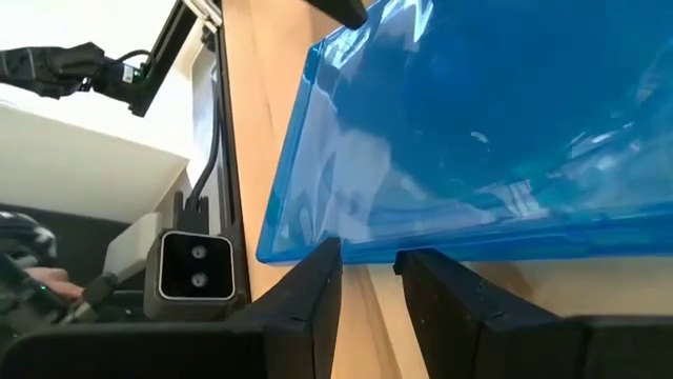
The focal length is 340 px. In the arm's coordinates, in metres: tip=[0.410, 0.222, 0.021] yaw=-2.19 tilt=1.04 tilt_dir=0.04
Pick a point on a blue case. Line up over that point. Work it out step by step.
Blue case: at (477, 147)
Going straight down, the gripper lands at: (419, 260)
Error right in the image ≈ 0.027 m
Error up in the image ≈ 0.038 m
Image right, in the arm's axes = (cos(yaw), sin(yaw)) = (cos(-2.19), sin(-2.19)) = (-0.580, -0.814)
Image up, in the arm's axes = (-sin(yaw), cos(yaw)) = (0.814, -0.580)
Move = error right · image right + error up · image up = 0.027 · (-0.580, -0.814) + 0.038 · (0.814, -0.580) = (0.015, -0.044) m
New position = tip + move = (0.410, 0.222) + (0.015, -0.044) = (0.425, 0.178) m
Distance to move = √(0.015² + (-0.044)²) = 0.046 m
Lined up to begin with (within 0.02 m)? 0.046 ≥ 0.02, so no
